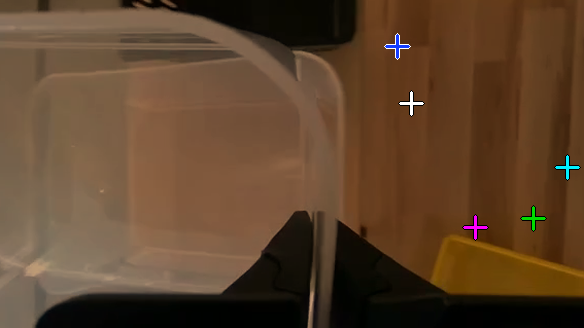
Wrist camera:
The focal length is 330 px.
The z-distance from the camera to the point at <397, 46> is 14.6 inches.
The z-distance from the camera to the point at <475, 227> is 13.9 inches.
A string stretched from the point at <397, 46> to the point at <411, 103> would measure 2.6 inches.
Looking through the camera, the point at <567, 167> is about 13.1 inches away.
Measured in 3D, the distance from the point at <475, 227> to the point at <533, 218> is 2.2 inches.
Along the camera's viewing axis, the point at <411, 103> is 14.5 inches out.
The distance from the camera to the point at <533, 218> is 13.4 inches.
